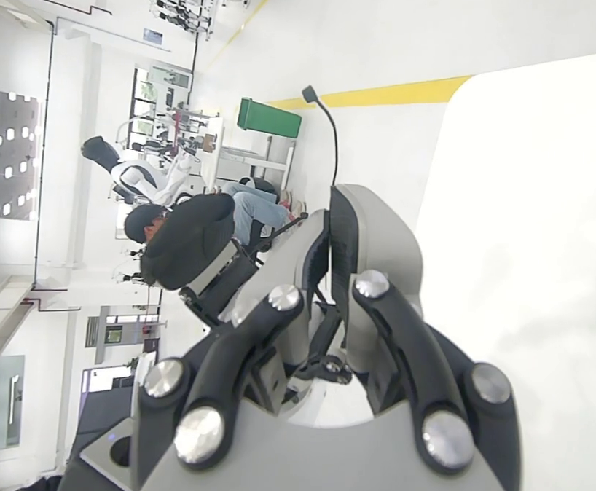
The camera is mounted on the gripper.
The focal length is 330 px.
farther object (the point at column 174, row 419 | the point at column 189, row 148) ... The point at column 189, row 148.
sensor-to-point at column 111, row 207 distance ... 6.06 m.
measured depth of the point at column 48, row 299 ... 6.13 m.
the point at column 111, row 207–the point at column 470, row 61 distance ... 6.33 m.
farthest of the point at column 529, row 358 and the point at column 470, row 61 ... The point at column 470, row 61.
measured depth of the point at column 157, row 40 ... 5.47 m.
